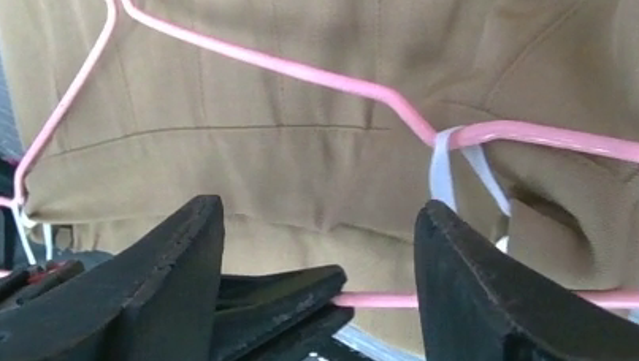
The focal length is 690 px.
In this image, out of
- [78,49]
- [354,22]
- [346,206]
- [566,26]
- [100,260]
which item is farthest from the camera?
[100,260]

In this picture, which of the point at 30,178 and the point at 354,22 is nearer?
the point at 354,22

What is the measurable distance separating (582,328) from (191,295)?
63 millimetres

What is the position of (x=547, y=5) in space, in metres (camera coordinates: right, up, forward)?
(0.068, 0.052, 0.200)

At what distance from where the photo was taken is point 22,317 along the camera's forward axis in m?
0.083

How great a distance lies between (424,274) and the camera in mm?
130

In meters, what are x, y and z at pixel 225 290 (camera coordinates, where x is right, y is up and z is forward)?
(-0.027, -0.032, 0.206)

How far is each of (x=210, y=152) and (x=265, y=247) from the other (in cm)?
4.7

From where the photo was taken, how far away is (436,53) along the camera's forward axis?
8.83 inches

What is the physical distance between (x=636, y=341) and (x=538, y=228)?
5.93 inches

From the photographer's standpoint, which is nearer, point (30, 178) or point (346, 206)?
point (346, 206)

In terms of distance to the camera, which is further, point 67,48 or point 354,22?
point 67,48

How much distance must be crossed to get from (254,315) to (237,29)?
120mm

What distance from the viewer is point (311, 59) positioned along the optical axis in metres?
0.252

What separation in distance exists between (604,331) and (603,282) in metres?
0.155

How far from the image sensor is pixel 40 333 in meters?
0.076

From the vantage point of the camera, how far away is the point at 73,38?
30.6cm

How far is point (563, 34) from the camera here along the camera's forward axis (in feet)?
0.652

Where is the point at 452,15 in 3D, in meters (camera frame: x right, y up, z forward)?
(0.043, 0.053, 0.217)

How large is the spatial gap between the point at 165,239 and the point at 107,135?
216 millimetres

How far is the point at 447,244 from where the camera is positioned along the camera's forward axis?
0.109m

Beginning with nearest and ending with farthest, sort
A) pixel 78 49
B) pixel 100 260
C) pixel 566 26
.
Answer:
pixel 566 26, pixel 78 49, pixel 100 260

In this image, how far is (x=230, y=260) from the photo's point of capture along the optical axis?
0.313 m
